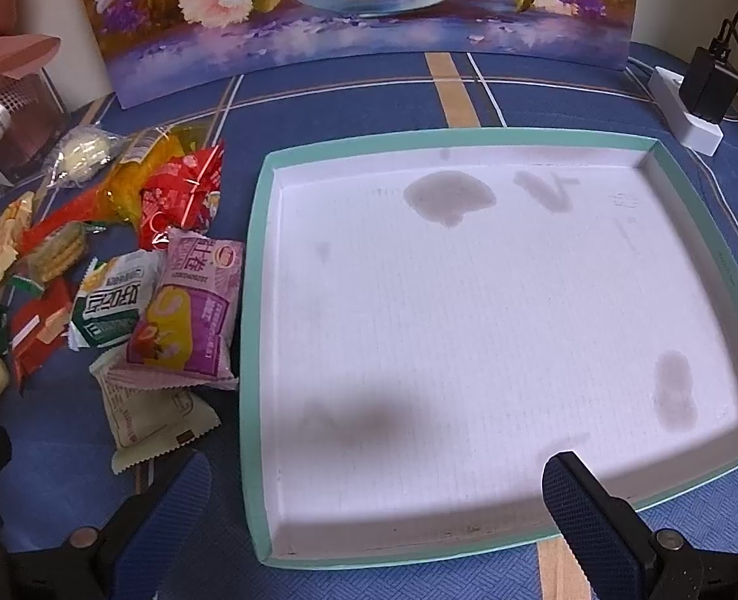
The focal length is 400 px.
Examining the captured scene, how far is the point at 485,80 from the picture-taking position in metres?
0.325

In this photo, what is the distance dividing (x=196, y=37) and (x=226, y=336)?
350mm

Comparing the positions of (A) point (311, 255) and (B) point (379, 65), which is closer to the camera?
(A) point (311, 255)

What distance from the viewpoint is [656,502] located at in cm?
12.3

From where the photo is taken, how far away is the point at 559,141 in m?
0.245

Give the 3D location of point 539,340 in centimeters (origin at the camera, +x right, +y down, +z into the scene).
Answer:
(8.9, 2.0, 19.6)

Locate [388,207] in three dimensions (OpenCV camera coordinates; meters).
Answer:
(0.012, -0.058, 0.247)

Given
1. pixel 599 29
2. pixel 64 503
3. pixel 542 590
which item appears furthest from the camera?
pixel 599 29

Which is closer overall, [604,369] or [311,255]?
[604,369]

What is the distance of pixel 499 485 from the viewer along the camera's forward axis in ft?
0.536

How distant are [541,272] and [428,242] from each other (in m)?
0.068

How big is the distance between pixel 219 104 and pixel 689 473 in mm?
467

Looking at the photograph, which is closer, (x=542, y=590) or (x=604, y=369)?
(x=542, y=590)

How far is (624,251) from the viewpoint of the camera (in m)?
0.219

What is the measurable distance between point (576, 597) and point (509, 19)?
1.548 feet

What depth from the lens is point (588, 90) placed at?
31.8 centimetres

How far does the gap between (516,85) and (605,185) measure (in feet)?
0.465

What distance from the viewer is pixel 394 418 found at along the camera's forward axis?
0.603ft

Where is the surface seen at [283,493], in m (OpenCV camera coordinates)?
(-0.041, 0.090, 0.170)

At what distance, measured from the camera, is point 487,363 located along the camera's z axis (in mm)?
193

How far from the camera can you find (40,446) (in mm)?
188

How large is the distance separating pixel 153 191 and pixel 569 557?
306 mm

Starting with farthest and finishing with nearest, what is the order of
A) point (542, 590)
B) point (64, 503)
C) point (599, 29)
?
point (599, 29), point (64, 503), point (542, 590)
